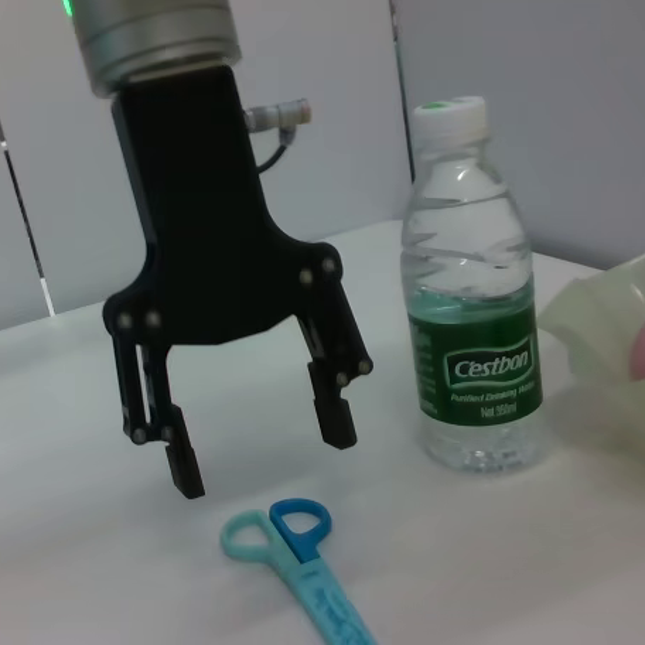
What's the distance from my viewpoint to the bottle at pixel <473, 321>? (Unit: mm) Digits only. 391
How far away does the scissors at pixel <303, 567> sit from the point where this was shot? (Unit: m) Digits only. 0.369
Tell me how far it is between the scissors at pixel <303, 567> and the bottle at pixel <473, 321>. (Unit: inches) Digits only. 5.3
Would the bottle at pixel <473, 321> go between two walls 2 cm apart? No
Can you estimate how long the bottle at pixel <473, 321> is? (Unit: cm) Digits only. 17.6
